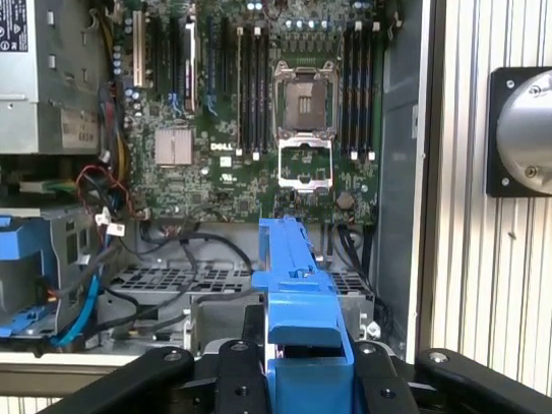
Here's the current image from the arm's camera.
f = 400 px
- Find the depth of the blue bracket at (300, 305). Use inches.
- 4.5 in
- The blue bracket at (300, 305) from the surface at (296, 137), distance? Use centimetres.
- 38.6 cm
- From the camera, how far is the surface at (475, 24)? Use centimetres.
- 49.7 cm
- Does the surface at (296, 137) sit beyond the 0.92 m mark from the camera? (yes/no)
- no
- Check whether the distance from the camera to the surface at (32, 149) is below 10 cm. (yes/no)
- no
